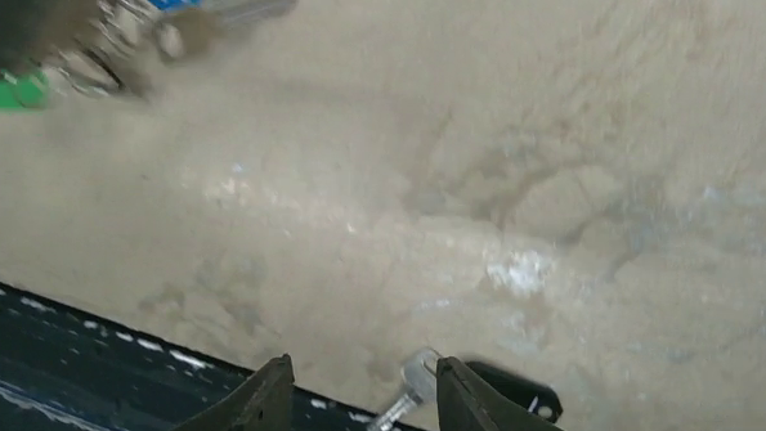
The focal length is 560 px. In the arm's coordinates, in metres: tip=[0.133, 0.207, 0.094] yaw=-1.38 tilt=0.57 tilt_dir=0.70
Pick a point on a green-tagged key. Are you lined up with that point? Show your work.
Green-tagged key: pixel (3, 95)
Spot straight below the gripper: (429, 264)
Gap right in the picture: about -0.187 m
Gap up in the picture: about 0.064 m
Picture right, in the arm's axes = (cos(yaw), sin(yaw)) = (cos(-1.38), sin(-1.38)) = (0.190, -0.982)
Picture up, in the arm's axes = (-sin(yaw), cos(yaw)) = (0.982, 0.190)
Move = gap right * picture right + gap up * picture up = -0.187 * (0.190, -0.982) + 0.064 * (0.982, 0.190) = (0.027, 0.196) m
New position = tip + move = (0.133, 0.207) + (0.027, 0.196) = (0.160, 0.403) m
Length of the move = sqrt(0.027^2 + 0.196^2) = 0.198 m
Lined up (within 0.02 m)? 0.198 >= 0.02, so no
